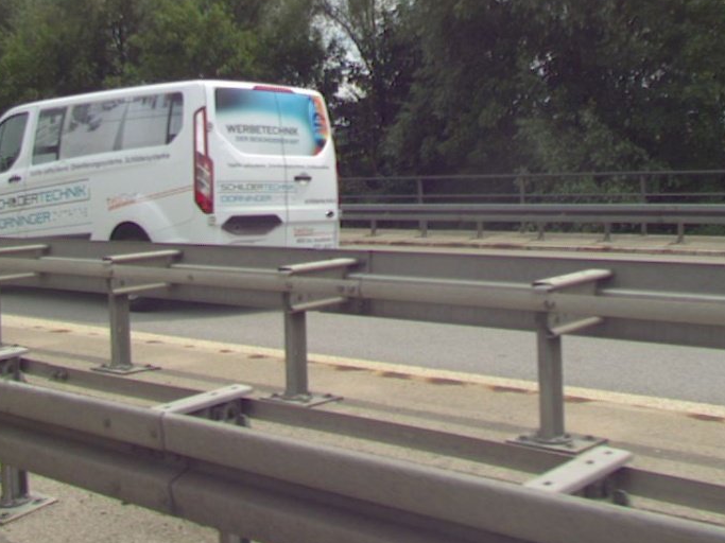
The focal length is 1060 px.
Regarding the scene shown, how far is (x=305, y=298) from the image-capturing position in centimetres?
500

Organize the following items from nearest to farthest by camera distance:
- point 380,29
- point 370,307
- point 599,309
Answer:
1. point 599,309
2. point 370,307
3. point 380,29

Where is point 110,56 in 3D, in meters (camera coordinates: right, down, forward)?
(-9.04, -7.48, 37.40)

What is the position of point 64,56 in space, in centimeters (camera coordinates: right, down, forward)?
(-1034, -724, 3604)

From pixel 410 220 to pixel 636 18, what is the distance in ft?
70.6

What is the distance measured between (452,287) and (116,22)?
34.0 meters

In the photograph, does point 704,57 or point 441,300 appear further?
point 704,57

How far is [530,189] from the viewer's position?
7064mm

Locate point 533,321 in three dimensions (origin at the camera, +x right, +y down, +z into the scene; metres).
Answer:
(0.70, 0.20, 4.40)

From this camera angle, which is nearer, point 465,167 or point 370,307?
point 370,307

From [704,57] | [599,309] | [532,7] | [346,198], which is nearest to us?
[599,309]

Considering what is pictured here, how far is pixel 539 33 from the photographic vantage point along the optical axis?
87.3 ft

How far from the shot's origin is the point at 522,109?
7.12 meters

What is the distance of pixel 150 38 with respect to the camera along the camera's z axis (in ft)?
123

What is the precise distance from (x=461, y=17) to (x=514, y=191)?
19517 mm

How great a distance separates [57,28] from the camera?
1512 inches

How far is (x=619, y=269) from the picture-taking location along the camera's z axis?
13.7 ft

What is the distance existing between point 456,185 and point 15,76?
32.4 m

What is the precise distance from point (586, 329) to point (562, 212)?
3.27 meters

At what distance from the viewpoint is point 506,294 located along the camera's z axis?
397cm

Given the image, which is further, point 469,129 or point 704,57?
point 704,57

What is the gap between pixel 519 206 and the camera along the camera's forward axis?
703 centimetres

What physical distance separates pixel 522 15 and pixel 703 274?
85.3 feet
